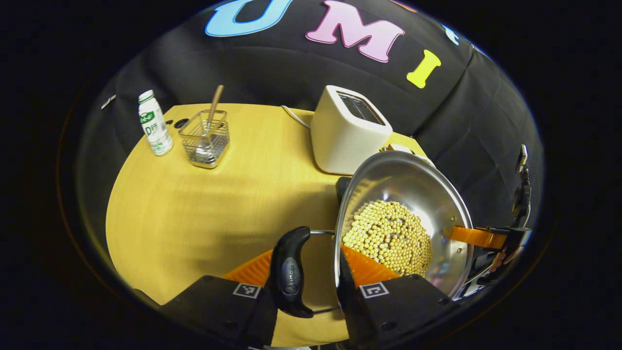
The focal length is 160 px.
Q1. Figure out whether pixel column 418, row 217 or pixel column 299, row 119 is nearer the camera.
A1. Should be pixel column 418, row 217.

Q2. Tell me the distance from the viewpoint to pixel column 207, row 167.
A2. Approximately 232 millimetres.

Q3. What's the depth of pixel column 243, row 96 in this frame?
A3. About 443 millimetres.

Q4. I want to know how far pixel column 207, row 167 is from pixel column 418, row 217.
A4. roughly 385 millimetres

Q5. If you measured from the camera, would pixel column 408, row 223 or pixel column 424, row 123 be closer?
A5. Pixel column 408, row 223, by the look of it.

